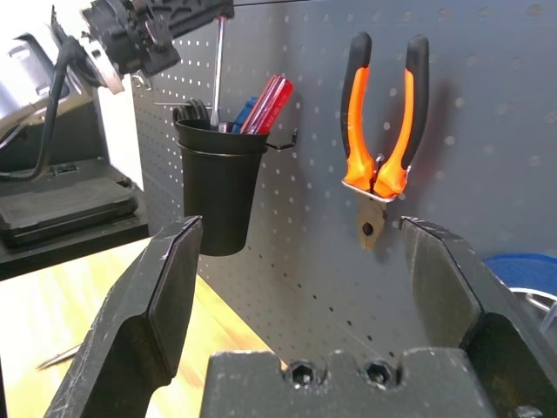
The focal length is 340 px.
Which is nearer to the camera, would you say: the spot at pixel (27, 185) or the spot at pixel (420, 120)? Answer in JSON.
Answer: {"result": "spot at pixel (420, 120)"}
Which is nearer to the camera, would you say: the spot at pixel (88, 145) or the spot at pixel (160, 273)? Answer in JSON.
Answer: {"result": "spot at pixel (160, 273)"}
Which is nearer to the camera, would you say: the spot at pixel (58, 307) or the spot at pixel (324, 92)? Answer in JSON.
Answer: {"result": "spot at pixel (324, 92)"}
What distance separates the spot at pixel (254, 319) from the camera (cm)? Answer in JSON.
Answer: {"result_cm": 48.6}
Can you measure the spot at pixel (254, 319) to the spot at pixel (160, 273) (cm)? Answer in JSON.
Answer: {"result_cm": 42.2}
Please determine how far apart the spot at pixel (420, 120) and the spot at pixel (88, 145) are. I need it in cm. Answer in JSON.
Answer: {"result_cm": 151.3}
